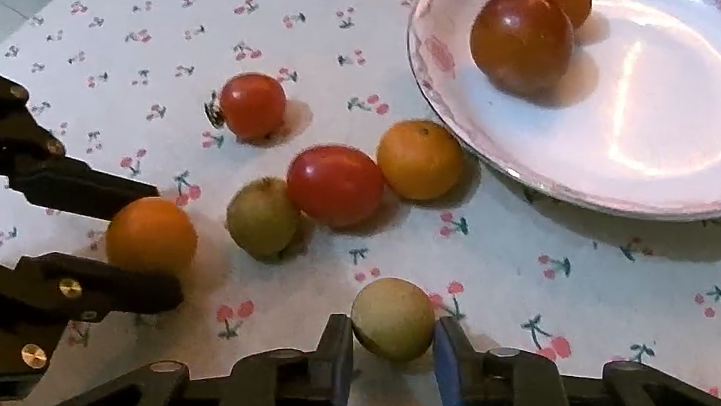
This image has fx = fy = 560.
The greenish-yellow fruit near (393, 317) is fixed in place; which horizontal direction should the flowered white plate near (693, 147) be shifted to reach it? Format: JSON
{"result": "left"}

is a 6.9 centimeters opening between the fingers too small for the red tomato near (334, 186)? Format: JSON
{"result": false}

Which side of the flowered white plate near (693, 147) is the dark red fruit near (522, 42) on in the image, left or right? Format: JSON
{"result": "left"}

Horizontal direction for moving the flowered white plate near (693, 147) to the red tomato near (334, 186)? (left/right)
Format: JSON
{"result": "left"}

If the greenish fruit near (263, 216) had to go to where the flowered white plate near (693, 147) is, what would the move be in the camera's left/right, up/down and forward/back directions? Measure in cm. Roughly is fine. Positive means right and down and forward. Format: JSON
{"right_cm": 17, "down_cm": -3, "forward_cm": 1}

